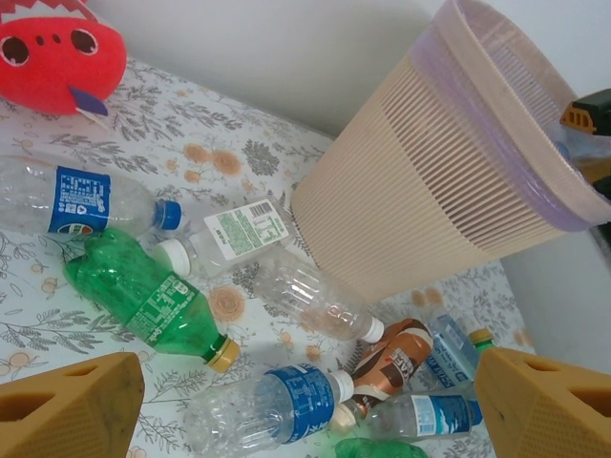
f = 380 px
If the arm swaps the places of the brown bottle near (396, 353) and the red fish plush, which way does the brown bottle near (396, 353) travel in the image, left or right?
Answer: left
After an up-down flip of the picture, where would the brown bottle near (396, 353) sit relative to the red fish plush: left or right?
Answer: right
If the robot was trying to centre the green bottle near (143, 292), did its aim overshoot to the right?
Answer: yes
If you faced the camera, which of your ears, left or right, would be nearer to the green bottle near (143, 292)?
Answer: right
